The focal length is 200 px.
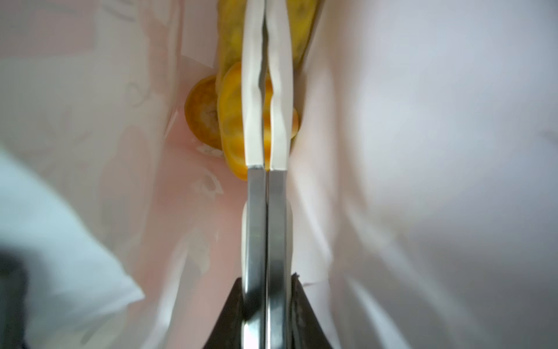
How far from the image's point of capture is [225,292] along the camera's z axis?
207mm

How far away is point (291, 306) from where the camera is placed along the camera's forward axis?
81mm

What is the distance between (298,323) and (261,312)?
18mm

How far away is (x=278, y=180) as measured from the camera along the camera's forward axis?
3.44 inches

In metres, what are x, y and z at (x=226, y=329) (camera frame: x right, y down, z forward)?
(-0.013, 0.047, 0.064)

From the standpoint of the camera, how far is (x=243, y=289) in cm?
8.2

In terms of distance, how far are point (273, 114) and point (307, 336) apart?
7.8cm

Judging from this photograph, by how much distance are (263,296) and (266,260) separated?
13 millimetres

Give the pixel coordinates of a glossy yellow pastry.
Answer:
[231,126]

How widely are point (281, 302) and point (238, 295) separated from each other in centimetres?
1.8

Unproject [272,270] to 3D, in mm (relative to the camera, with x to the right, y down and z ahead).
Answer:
(2, 37, 83)

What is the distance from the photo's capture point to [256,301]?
79mm

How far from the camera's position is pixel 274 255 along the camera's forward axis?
0.083 metres

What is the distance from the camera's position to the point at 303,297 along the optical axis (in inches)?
3.08

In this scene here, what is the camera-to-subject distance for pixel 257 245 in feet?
0.276

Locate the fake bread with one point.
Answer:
(202,115)
